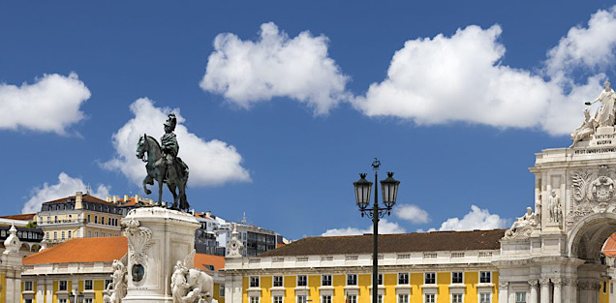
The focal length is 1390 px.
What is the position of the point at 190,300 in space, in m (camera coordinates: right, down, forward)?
(-3.87, 4.92, 46.11)

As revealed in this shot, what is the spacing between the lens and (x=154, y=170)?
47.0 m

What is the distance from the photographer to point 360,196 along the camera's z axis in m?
31.9

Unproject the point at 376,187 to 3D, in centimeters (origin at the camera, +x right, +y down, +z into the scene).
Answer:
(157, 82, 3199)

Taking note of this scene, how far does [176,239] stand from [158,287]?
174 cm

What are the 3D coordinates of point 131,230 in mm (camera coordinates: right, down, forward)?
(-5842, 2636, 46539)

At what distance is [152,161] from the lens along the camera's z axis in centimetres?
4704

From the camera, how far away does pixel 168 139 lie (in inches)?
1855

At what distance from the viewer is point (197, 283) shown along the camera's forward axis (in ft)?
152

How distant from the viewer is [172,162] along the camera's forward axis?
155 ft

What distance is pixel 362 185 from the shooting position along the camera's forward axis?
31.9m

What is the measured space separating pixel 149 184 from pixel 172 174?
33.9 inches

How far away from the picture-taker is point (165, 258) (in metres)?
46.4

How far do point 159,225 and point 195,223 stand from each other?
5.31 feet

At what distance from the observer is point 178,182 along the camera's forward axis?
1872 inches
